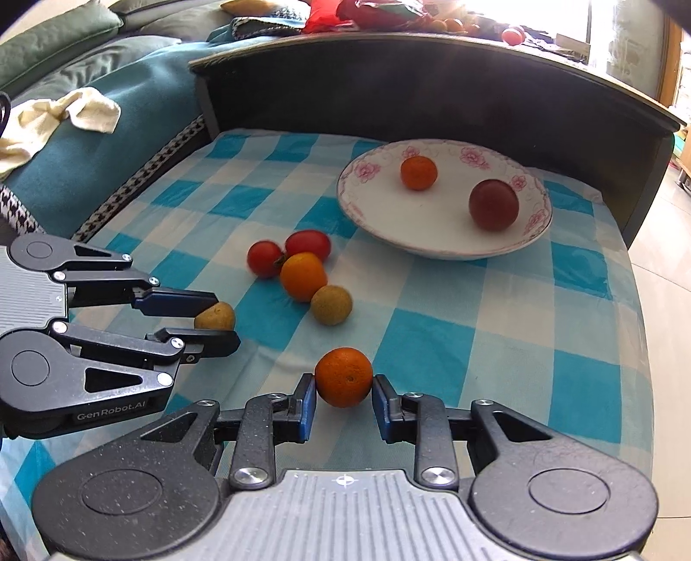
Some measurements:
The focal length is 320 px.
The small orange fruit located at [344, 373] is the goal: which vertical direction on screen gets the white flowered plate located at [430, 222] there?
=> Down.
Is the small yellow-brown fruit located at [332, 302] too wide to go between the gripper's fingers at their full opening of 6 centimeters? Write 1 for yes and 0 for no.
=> 0
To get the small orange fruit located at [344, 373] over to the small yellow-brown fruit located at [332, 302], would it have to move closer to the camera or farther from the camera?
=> Farther.
